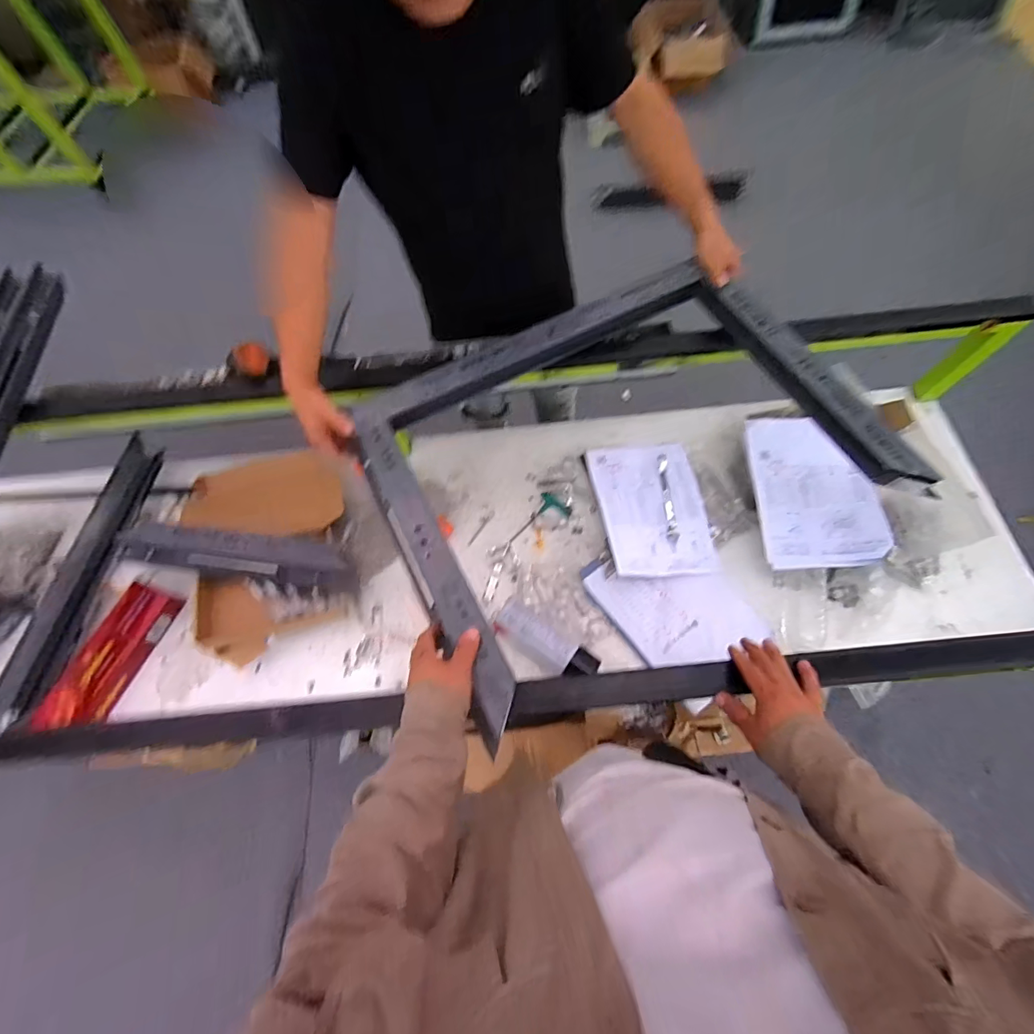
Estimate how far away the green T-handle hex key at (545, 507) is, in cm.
92.9
